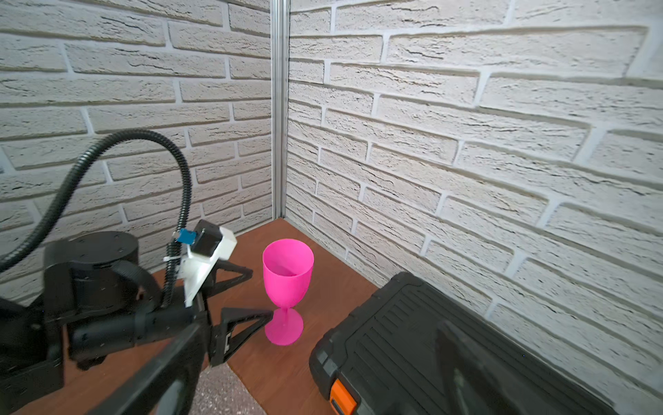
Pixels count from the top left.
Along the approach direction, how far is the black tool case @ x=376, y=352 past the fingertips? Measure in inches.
Looks like 6.2 inches.
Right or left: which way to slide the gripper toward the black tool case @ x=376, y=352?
Going by the photo, right.
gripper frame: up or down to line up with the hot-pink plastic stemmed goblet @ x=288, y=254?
It's down in the gripper's frame.
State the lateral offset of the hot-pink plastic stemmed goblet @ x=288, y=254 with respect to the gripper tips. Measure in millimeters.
Looks like 61 millimeters to the left.
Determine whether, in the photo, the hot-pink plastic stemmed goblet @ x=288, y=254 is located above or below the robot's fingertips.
In the photo, the hot-pink plastic stemmed goblet @ x=288, y=254 is above the robot's fingertips.
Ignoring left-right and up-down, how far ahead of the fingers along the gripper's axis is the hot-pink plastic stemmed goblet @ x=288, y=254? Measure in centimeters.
About 28.2 centimeters.
